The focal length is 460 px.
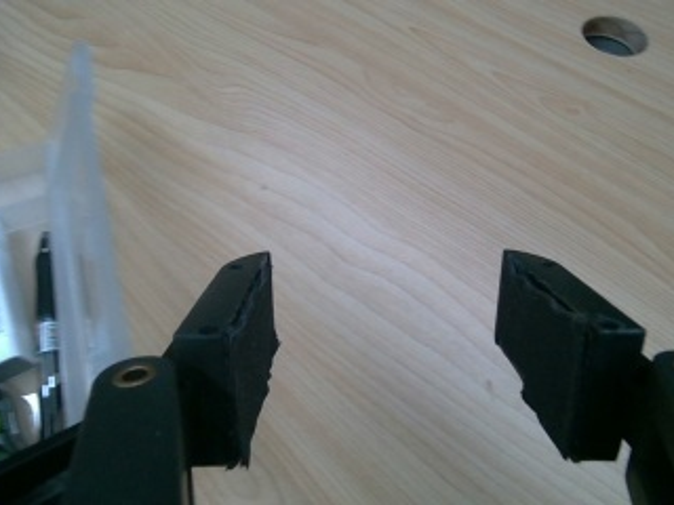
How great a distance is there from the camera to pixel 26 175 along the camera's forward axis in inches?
11.08

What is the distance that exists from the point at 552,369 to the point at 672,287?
0.217 metres

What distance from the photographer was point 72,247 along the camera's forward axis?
253 millimetres

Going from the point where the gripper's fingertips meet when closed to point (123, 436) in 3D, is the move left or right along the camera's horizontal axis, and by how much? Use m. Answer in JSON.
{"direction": "left", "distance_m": 0.038}

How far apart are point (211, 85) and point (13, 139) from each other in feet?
0.428

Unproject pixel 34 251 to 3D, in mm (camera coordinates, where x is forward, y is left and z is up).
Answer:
(254, 166, 1)

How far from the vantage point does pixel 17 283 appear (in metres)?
0.242

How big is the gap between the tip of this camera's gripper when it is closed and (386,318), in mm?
124

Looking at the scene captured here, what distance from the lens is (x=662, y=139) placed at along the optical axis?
294 mm

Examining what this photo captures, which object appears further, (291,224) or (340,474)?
(291,224)

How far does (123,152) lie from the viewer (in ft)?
0.953

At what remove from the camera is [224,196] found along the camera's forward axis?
10.72 inches

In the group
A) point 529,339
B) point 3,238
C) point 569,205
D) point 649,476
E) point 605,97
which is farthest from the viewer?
point 605,97

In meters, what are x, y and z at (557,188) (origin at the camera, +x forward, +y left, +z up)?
(0.274, -0.134, 0.039)

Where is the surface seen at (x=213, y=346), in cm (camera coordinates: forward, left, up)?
(7.0, 1.9, -1.4)

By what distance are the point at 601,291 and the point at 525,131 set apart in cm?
11.8

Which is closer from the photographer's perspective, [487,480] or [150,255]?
[487,480]

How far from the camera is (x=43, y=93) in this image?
12.50 inches

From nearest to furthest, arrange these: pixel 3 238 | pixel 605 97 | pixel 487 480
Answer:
pixel 487 480, pixel 3 238, pixel 605 97

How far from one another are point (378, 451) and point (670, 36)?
38.2 centimetres

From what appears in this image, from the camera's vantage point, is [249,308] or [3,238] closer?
[249,308]

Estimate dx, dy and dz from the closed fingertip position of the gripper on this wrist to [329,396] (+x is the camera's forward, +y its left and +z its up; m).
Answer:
(0.102, 0.015, -0.059)

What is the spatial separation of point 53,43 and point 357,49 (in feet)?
0.744

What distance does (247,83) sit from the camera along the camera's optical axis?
322 mm

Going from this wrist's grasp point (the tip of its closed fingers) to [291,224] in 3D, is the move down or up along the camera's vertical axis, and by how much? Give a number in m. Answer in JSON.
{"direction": "up", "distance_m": 0.025}

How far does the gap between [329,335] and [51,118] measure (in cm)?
23.9

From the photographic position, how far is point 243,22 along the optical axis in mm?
357
